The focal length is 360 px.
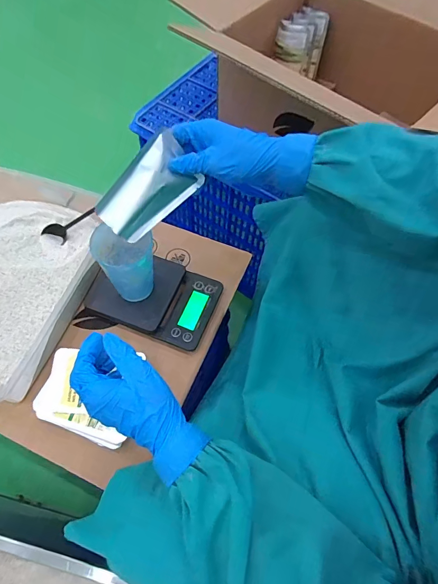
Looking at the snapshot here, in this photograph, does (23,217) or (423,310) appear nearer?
(423,310)

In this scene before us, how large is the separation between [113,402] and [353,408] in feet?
0.968

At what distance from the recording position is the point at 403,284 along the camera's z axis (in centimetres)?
48.4

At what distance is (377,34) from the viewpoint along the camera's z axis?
723 mm

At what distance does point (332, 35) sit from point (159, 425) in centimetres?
83.2

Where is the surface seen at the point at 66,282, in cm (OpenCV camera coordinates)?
(-23.5, -1.1, 53.0)

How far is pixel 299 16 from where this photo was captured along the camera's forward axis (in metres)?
0.765

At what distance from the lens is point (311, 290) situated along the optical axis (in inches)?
21.19

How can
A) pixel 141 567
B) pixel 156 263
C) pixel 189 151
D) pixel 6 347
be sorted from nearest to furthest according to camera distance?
pixel 141 567 < pixel 189 151 < pixel 6 347 < pixel 156 263

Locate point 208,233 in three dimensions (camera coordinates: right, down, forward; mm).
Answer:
(-32, -145, 943)

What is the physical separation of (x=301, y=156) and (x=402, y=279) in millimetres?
217

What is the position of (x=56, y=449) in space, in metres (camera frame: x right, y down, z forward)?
(-0.225, 0.219, 0.458)

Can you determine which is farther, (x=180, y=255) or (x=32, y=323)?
(x=180, y=255)

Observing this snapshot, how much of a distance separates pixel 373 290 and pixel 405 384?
0.129 meters

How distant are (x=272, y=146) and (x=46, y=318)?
14.99 inches

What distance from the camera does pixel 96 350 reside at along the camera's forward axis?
0.369 m

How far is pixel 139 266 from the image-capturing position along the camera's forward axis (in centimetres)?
48.3

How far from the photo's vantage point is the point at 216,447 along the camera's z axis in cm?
33.3

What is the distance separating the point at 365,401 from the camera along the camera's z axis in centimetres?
44.8

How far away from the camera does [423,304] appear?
0.470 m

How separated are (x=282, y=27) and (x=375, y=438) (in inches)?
29.86

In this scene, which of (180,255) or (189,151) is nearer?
(189,151)

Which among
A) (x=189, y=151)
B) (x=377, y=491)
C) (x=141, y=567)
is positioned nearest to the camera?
(x=141, y=567)
